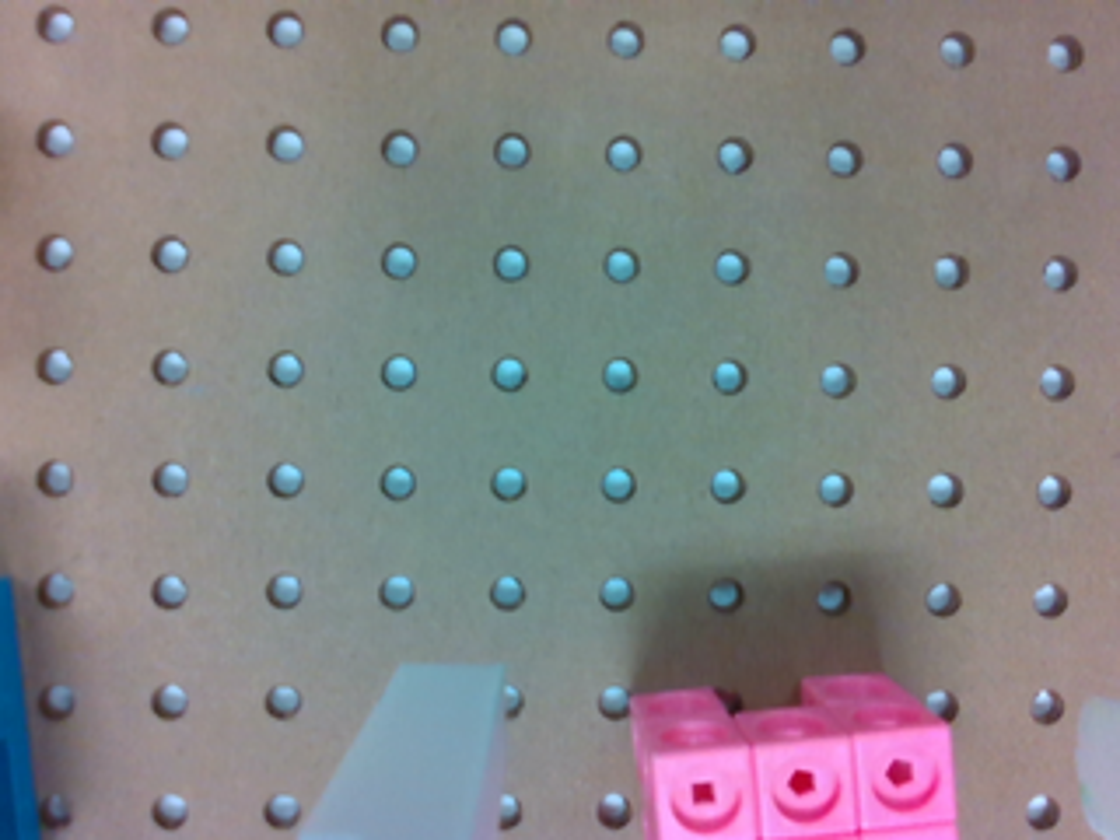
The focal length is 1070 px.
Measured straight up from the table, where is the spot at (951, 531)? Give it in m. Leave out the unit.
0.000
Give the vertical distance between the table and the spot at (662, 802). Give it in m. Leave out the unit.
0.036
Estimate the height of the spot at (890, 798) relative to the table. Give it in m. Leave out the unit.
0.036
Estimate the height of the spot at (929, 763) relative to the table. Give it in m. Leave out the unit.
0.036
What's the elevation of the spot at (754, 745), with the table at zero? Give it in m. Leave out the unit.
0.037
